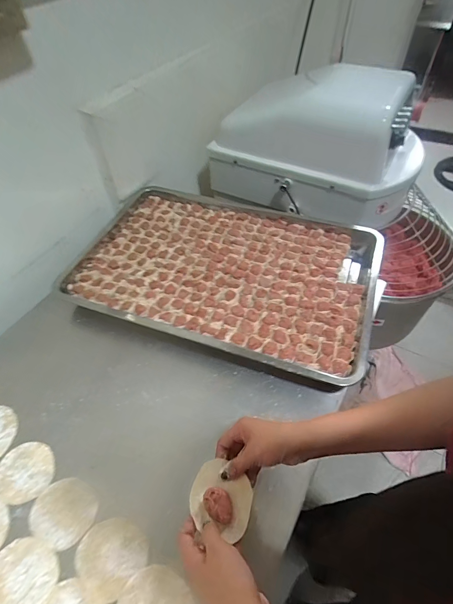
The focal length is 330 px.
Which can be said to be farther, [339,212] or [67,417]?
[339,212]

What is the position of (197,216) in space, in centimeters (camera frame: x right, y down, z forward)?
(-6.8, -19.9, 78.0)

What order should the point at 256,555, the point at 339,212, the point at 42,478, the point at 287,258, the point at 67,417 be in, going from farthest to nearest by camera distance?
1. the point at 339,212
2. the point at 287,258
3. the point at 67,417
4. the point at 42,478
5. the point at 256,555

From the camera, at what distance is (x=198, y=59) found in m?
0.97

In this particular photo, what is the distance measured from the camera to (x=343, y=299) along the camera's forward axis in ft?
1.99

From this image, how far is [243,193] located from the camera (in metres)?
0.93

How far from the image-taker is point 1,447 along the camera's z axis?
492 mm

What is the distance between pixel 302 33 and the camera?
145.6cm

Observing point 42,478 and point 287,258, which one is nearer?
point 42,478

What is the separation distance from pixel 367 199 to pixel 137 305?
56.7cm

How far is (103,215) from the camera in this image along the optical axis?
2.602 feet

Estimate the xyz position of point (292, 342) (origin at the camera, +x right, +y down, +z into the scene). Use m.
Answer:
(0.111, 0.069, 0.554)

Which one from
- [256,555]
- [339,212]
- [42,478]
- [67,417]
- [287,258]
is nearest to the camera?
[256,555]

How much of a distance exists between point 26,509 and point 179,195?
2.265 feet

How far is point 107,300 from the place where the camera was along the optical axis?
0.63 m

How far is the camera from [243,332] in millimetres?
575

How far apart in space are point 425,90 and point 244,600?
9.075 ft

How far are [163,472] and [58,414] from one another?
0.650 ft

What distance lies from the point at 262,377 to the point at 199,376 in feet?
0.35

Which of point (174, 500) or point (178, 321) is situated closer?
point (174, 500)

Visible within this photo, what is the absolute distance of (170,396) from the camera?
53.5 cm

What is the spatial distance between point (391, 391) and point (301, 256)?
3.017 ft

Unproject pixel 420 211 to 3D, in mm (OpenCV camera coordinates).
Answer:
(605, -283, 1038)
